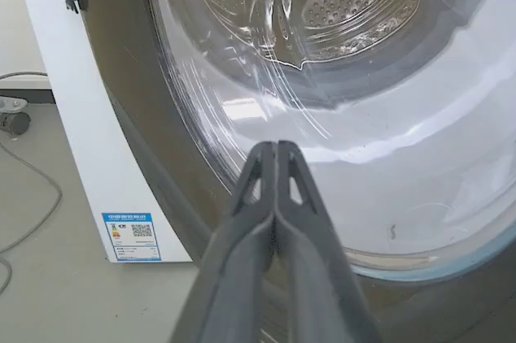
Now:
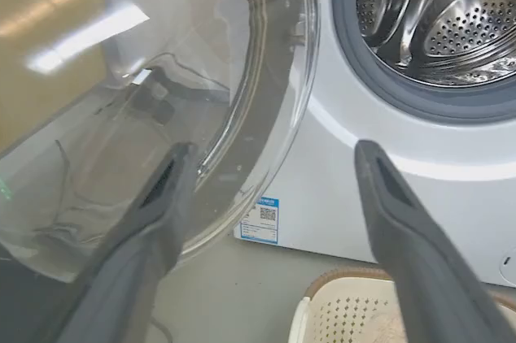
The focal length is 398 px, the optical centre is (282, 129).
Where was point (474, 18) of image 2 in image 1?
out of view
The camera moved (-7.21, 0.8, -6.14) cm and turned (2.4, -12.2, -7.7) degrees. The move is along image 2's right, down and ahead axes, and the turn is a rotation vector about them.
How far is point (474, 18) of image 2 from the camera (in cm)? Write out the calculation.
In image 1: out of view, so can't triangulate
Estimated depth ~ 77.5 cm
